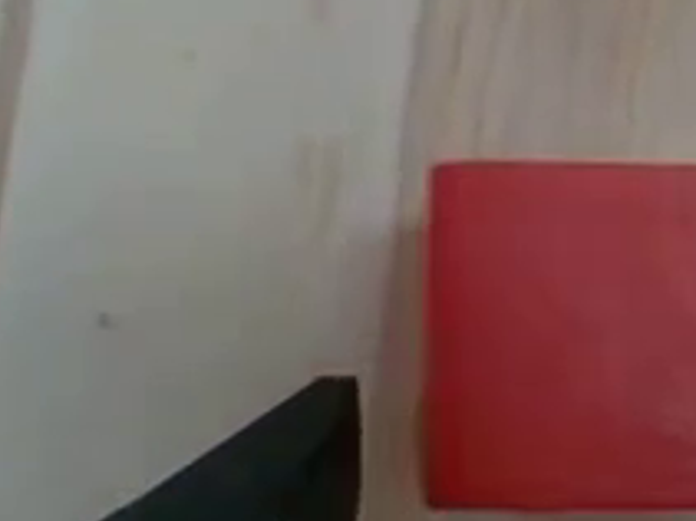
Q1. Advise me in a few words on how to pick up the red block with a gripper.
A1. Grip it by two opposite sides.

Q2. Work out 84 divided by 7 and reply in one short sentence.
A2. 84 divided by 7 is 12.

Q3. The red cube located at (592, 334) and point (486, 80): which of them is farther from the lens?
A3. point (486, 80)

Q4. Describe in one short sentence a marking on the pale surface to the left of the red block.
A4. There is a small dark spot on the pale surface.

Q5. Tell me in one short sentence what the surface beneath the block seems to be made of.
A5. The surface seems to be made of wood.

